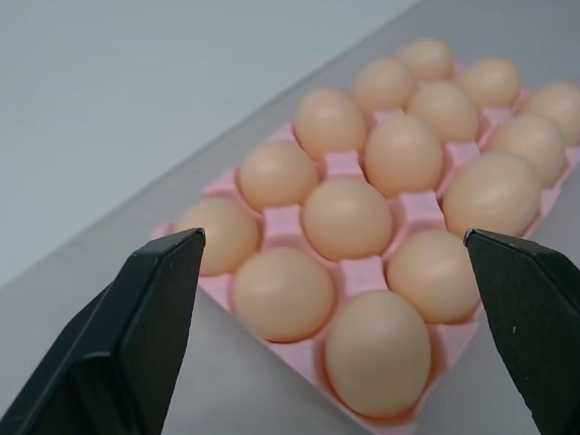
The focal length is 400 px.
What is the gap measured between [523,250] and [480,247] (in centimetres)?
1.8

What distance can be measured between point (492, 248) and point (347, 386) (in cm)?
7.1

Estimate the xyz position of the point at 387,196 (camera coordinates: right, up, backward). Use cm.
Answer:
(4.6, 1.0, -18.8)

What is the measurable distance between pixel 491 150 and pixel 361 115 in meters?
0.07

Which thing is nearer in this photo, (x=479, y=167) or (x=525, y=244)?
(x=525, y=244)

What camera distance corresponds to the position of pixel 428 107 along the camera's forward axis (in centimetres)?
20.4

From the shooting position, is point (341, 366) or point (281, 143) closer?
point (341, 366)

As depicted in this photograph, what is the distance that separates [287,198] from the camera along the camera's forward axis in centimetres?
17.3

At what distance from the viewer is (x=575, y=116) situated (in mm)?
209

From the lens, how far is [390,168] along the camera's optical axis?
18.2 cm

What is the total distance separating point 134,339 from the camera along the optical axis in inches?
2.48

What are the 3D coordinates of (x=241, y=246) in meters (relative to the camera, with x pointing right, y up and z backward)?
(-0.019, -0.012, -0.159)

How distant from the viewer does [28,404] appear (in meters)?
0.06

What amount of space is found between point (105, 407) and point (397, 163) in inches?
5.95

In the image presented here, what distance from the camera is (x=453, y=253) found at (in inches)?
6.07

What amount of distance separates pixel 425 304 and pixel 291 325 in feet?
0.17

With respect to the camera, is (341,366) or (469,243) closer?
(469,243)

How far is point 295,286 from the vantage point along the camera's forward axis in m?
0.14

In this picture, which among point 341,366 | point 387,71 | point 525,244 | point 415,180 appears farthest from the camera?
point 387,71

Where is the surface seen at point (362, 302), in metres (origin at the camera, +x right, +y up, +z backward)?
(0.027, -0.031, -0.147)

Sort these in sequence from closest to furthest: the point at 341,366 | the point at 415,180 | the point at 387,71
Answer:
1. the point at 341,366
2. the point at 415,180
3. the point at 387,71

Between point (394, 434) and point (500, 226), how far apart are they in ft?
0.32

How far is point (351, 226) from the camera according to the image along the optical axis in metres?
0.15
